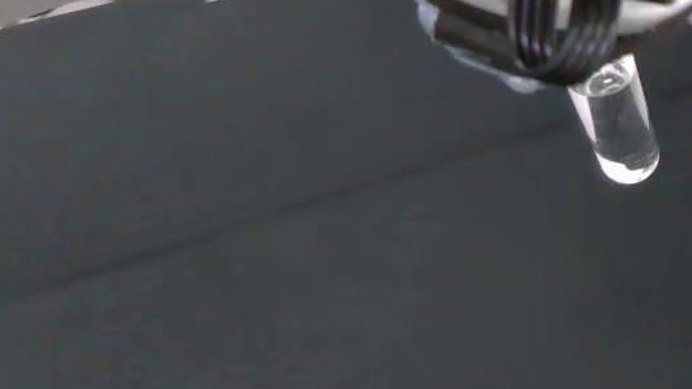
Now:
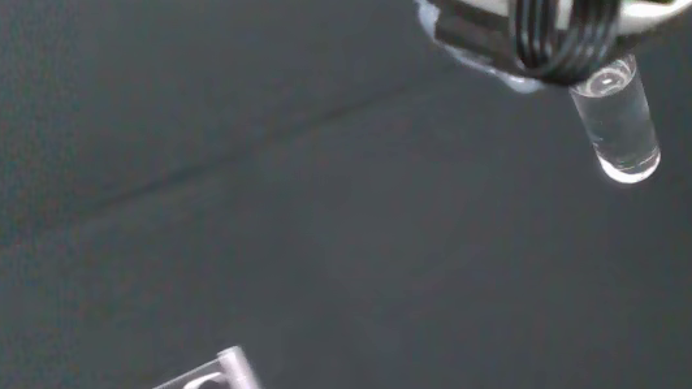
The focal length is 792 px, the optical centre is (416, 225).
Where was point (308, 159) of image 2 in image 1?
[272, 249]
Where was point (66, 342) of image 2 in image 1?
out of view
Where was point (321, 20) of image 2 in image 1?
[297, 112]
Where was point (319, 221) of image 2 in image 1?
[277, 312]
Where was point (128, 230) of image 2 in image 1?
[85, 310]
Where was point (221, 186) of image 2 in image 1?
[184, 271]
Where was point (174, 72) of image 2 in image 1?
[149, 153]
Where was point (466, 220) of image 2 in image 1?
[421, 320]
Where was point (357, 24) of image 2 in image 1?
[331, 118]
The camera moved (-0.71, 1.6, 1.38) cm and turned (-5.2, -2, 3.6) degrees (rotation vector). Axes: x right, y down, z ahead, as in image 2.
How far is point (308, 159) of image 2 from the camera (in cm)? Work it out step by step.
Match in image 1: (272, 249)
Lens distortion: small
With the camera's turn undone = (272, 249) rotated by (5.2, 2, -3.6) degrees = (300, 185)
Disparity in y = 185 - 159 = 26 px
Pixels from centre = 185 - 225 = -40 px
Depth = (focal length * move down - pixels from centre * move ahead) / disparity = (792 * 1.6 - (-40) * 1.38) / 26 = (1267.2 - (-55.2)) / 26 = 1322.4 / 26 = 50.9 cm
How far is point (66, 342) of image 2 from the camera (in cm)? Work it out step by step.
Match in image 1: out of view, so can't triangulate
Depth by eye ~ 44.1 cm
